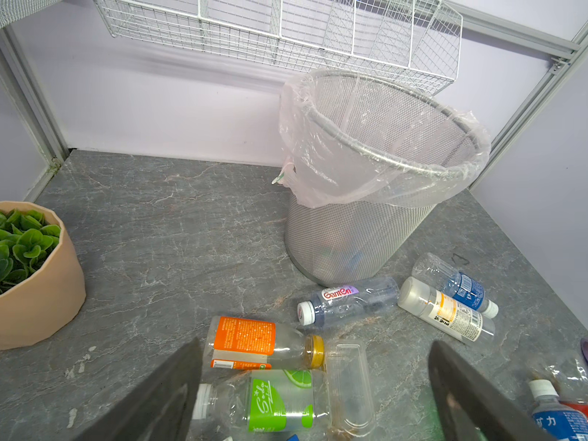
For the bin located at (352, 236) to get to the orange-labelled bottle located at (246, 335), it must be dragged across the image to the left.
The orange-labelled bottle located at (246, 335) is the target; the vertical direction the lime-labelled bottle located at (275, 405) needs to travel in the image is up.
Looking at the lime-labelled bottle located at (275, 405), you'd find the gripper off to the right in this shot.
